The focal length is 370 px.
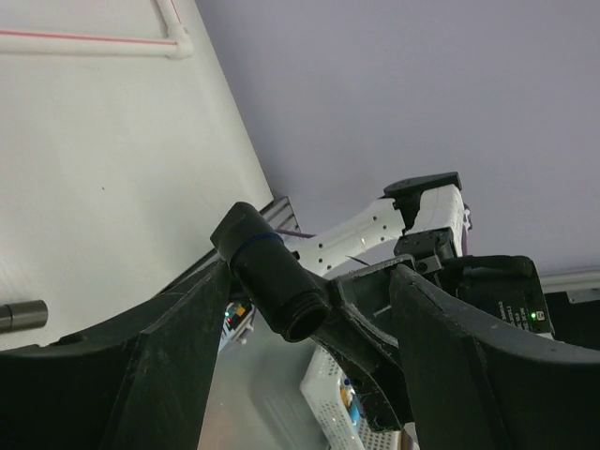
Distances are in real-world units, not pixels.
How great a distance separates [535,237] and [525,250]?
0.034 metres

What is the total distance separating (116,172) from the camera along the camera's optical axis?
478 mm

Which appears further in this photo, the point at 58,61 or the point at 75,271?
the point at 58,61

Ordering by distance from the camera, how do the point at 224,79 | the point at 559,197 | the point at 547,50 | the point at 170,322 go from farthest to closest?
the point at 224,79 → the point at 559,197 → the point at 547,50 → the point at 170,322

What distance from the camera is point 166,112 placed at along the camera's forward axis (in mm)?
577

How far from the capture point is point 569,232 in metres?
0.668

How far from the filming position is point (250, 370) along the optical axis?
0.631 m

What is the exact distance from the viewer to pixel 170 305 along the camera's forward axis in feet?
0.320

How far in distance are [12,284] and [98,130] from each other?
0.213 meters

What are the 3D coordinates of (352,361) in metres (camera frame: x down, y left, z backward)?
(0.075, -0.027, -0.202)

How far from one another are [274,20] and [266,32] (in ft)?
0.090

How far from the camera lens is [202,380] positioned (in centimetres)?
11.6

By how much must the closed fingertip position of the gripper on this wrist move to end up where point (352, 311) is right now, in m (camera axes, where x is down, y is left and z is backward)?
(0.023, -0.023, -0.031)

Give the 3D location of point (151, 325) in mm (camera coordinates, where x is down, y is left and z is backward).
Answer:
(23, 35, -84)

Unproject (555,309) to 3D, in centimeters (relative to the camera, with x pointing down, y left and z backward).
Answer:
(19.1, -56.7, -81.9)

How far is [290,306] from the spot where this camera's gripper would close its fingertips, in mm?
23

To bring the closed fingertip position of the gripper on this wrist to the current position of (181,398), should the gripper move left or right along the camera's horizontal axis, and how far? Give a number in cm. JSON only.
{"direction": "left", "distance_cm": 3.4}

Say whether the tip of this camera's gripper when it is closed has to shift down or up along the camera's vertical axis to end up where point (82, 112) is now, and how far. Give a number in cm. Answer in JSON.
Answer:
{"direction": "up", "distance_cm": 16.0}

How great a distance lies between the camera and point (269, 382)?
0.669 metres

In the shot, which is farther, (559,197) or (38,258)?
(559,197)

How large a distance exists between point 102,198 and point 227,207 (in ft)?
0.796

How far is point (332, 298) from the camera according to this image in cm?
17.6

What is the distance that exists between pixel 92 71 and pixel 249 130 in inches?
15.07

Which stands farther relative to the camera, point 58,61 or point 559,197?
point 559,197

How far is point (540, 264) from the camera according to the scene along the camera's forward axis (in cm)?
71.8

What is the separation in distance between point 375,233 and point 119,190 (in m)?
0.371

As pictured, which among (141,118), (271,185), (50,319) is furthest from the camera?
(271,185)
